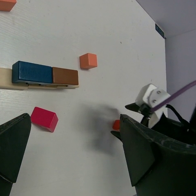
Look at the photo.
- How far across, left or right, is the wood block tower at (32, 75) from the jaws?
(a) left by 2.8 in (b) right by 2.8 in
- a
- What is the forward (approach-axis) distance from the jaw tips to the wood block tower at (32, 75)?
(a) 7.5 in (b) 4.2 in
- b
